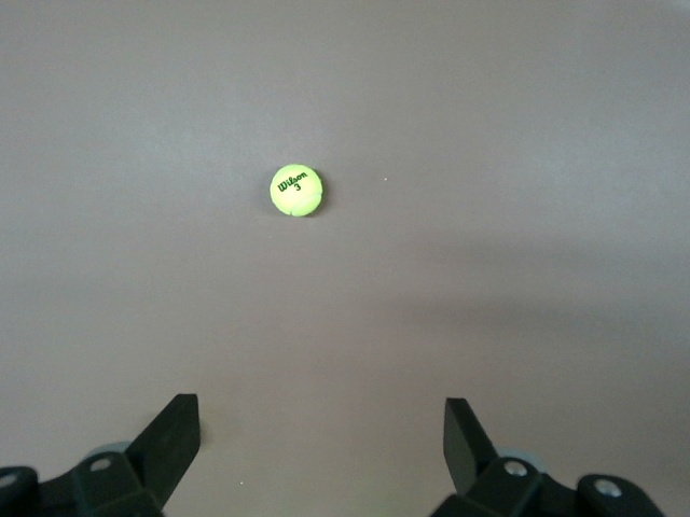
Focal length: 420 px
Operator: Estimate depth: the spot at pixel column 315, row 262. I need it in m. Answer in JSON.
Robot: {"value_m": 0.612}
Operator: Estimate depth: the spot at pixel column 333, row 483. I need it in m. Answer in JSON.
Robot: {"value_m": 0.670}
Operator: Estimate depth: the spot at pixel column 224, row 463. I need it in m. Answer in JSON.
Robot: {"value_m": 0.672}
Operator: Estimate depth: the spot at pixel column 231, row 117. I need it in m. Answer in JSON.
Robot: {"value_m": 0.581}
